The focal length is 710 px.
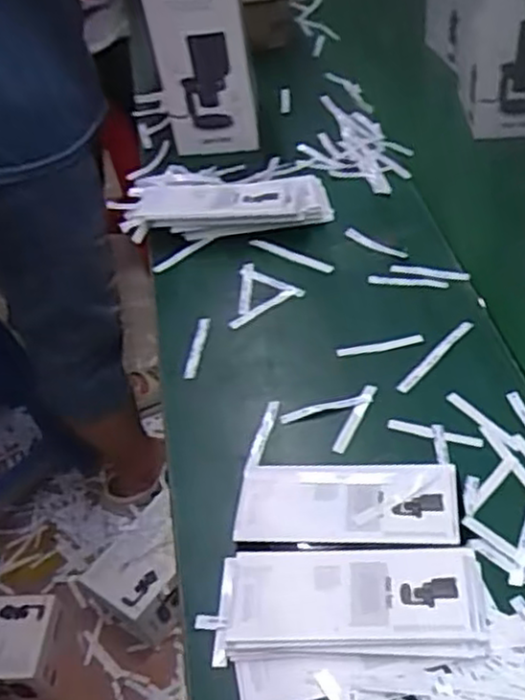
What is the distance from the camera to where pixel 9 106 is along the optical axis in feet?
3.20

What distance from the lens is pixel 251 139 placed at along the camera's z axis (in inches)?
41.35

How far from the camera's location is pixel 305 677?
0.49 meters

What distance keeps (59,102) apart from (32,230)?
18.2cm

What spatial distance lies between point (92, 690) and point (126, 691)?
0.208 ft

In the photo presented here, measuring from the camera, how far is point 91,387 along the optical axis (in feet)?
4.05

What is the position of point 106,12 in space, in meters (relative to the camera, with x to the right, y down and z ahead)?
(-0.298, -0.657, 1.526)

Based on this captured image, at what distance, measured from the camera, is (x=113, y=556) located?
135.7 centimetres

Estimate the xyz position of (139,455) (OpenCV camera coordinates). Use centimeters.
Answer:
(-23.7, 21.1, 142.1)

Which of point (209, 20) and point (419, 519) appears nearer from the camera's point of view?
point (419, 519)

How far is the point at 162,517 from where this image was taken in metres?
1.36

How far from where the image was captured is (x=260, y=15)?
4.038 feet

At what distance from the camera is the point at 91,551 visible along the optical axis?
1.50 meters

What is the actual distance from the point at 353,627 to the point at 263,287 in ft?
1.43

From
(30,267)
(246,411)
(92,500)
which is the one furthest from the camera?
(92,500)

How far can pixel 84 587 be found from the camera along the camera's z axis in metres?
1.40

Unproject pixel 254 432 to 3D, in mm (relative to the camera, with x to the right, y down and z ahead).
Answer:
(-7, 79, 672)

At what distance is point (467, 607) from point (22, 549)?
1.25m

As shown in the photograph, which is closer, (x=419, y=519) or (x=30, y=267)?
(x=419, y=519)

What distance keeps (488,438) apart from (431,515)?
110 mm

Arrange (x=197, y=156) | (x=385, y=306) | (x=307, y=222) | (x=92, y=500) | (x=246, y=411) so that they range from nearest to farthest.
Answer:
(x=246, y=411), (x=385, y=306), (x=307, y=222), (x=197, y=156), (x=92, y=500)

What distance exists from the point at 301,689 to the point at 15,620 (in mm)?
942

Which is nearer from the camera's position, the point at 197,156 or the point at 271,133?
the point at 197,156
